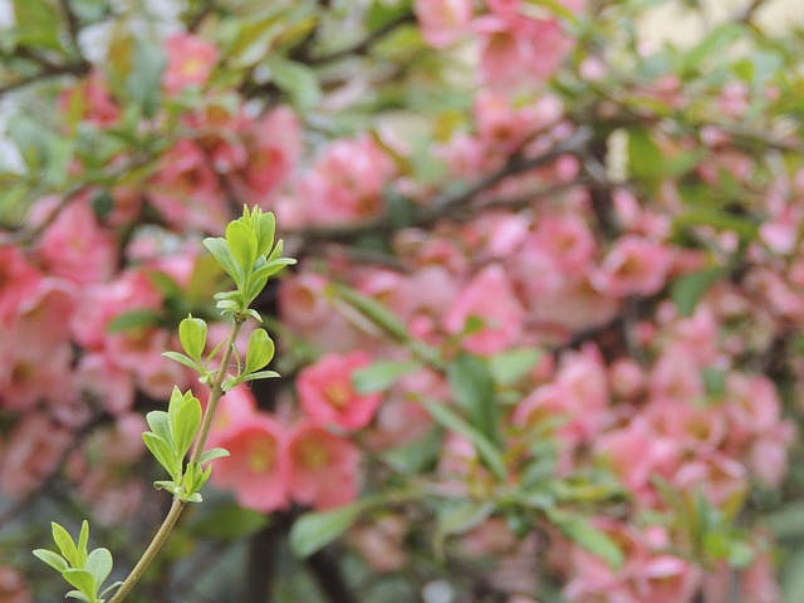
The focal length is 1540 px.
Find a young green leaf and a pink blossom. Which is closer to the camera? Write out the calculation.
Young green leaf: pixel (475, 392), depth ≈ 54.4 cm
Pink blossom: pixel (346, 182), depth ≈ 65.4 cm
Compare the depths: 54.4 < 65.4
Closer to the camera: young green leaf
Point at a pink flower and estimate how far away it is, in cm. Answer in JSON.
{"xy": [519, 49], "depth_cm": 60.8}
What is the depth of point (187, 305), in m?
0.564
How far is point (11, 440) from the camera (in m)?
0.600
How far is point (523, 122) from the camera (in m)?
0.672
